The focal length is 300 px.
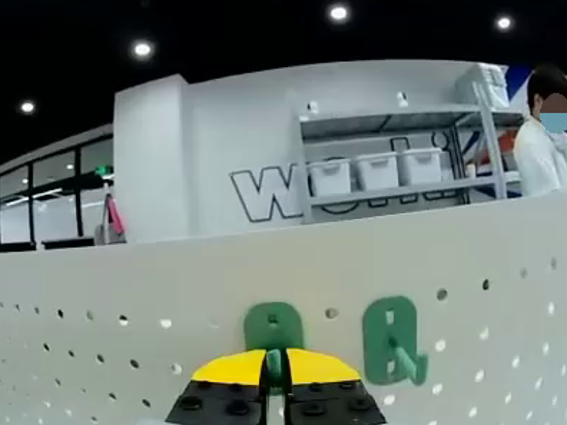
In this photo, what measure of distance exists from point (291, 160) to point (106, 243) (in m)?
1.734

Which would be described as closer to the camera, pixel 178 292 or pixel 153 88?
pixel 178 292

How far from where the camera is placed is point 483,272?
0.393ft

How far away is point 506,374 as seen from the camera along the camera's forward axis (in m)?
0.116

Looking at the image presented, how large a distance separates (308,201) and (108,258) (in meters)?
1.913

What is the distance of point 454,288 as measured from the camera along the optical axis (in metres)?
0.121

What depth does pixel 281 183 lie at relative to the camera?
2.565 m

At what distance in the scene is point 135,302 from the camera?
0.133 meters

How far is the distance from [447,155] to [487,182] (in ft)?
2.372

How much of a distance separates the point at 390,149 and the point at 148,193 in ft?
6.983

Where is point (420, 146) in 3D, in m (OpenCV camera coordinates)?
(1.258, -0.600, 2.536)

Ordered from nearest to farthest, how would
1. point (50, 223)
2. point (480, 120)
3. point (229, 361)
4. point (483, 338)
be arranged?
point (229, 361) < point (483, 338) < point (480, 120) < point (50, 223)

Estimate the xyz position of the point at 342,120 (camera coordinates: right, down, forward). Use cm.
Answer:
(42.3, -64.8, 204.8)

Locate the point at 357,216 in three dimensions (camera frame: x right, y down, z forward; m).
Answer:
(0.620, 0.037, 2.495)

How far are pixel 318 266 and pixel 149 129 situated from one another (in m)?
2.664

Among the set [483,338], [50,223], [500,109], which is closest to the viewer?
[483,338]

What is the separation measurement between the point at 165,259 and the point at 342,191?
6.460 ft

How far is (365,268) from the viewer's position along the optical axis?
0.409 feet

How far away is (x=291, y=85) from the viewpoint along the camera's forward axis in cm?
262.7

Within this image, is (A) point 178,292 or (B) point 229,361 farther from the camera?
(A) point 178,292

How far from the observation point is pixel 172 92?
7.904ft

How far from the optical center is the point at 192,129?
2640mm

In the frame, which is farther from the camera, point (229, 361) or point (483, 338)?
point (483, 338)
